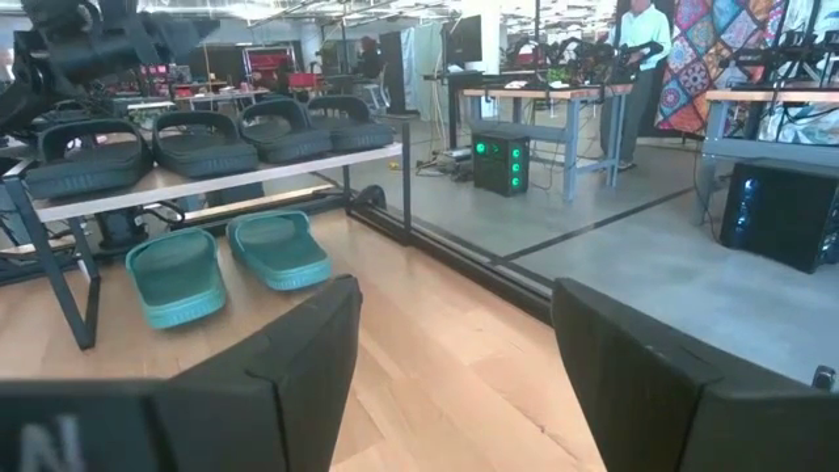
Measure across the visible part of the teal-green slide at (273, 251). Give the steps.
Actual span ≈ 9.8 cm
Edges: (242, 262), (313, 238)
Span in pixels = √((313 - 242)² + (262 - 238)²) = 75 px
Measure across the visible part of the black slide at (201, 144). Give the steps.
Actual span ≈ 11.5 cm
Edges: (152, 144), (249, 144)
Span in pixels = 249 - 152 = 97 px
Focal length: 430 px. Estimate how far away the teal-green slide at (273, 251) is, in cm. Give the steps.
Distance = focal length · actual span / span in pixels = 430 · 9.8 / 75 = 56.2 cm
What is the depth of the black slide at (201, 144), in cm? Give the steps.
Distance = focal length · actual span / span in pixels = 430 · 11.5 / 97 = 51.0 cm
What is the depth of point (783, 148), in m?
2.318
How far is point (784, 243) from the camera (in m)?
2.172
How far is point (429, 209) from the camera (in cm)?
332.0
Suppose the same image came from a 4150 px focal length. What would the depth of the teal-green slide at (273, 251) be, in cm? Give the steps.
Distance = focal length · actual span / span in pixels = 4150 · 9.8 / 75 = 542.3 cm
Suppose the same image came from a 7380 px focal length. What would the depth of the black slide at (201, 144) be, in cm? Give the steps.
Distance = focal length · actual span / span in pixels = 7380 · 11.5 / 97 = 874.9 cm
